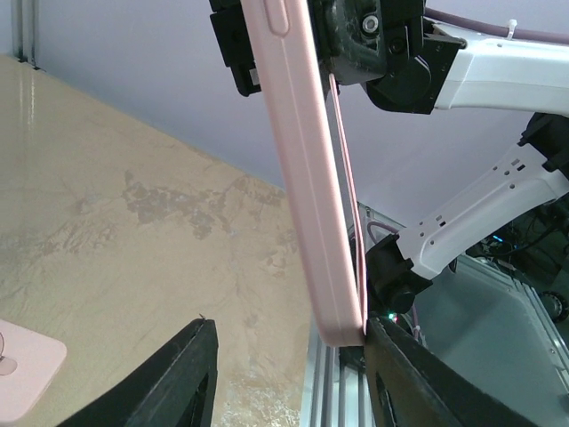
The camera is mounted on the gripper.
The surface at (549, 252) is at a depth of 92.4 inches.
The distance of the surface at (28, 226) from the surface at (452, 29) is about 19.7 inches.
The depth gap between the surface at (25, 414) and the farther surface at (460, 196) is 5.6 inches.
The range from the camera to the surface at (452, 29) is 10.7 inches.
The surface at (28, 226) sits 16.7 inches from the camera.
